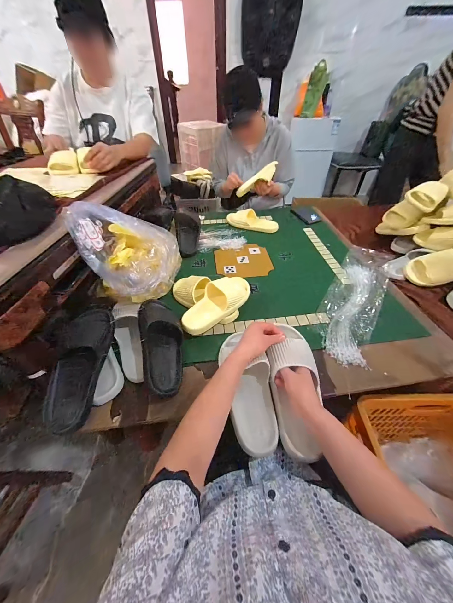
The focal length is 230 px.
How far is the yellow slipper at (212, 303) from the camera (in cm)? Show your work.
Edges: (239, 277), (194, 335)
Actual span across the view ≈ 21.7 cm
Span in the image = √((239 - 194)² + (335 - 277)²) = 73 px
Depth = focal length × actual span / span in the image = 230 × 21.7 / 73 = 68.4 cm
